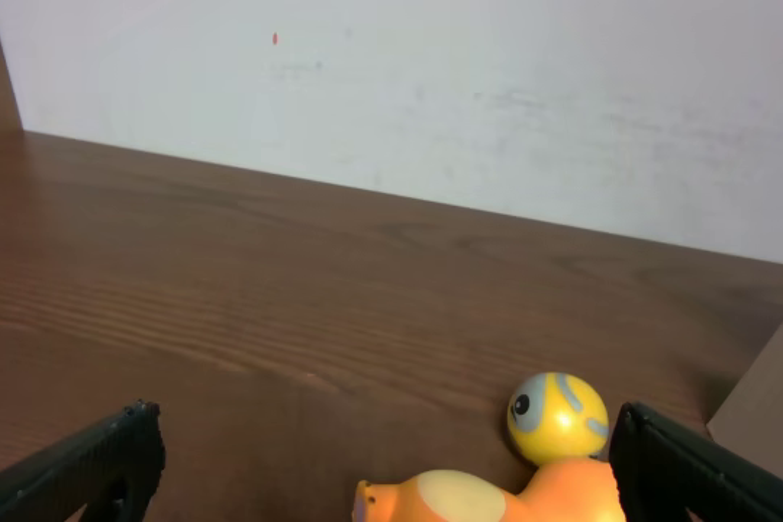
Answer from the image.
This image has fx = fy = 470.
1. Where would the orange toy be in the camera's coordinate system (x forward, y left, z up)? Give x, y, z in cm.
[21.3, -8.7, -10.5]
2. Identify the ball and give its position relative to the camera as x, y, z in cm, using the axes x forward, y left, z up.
[26.4, -9.9, -8.4]
